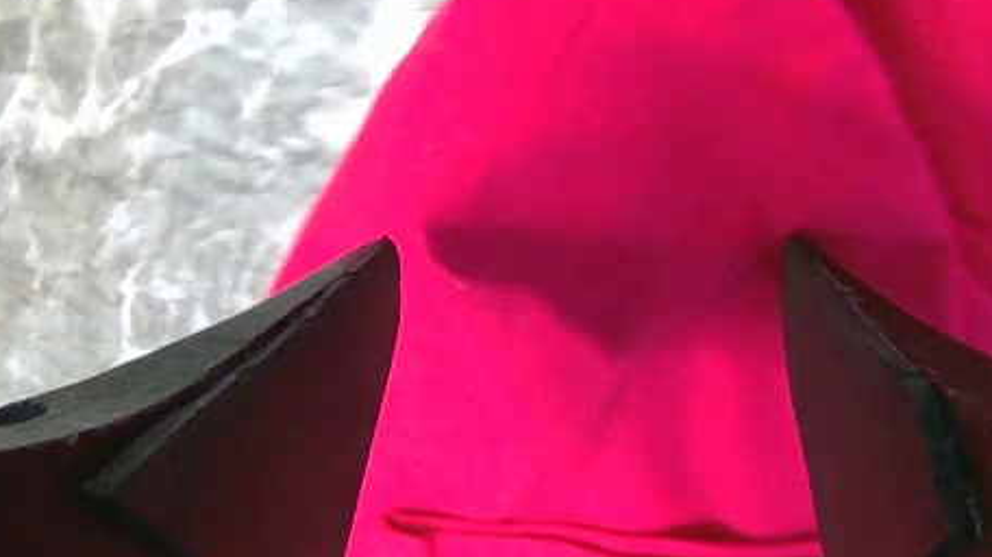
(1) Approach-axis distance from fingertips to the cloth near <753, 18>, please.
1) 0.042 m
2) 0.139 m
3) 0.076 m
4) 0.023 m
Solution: 4
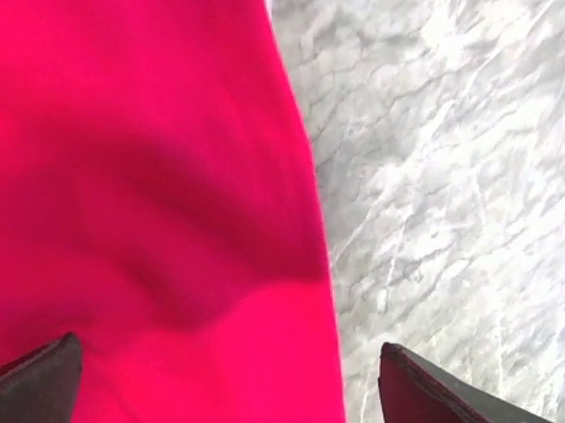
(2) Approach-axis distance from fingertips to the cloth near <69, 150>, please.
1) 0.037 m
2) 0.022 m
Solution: 1
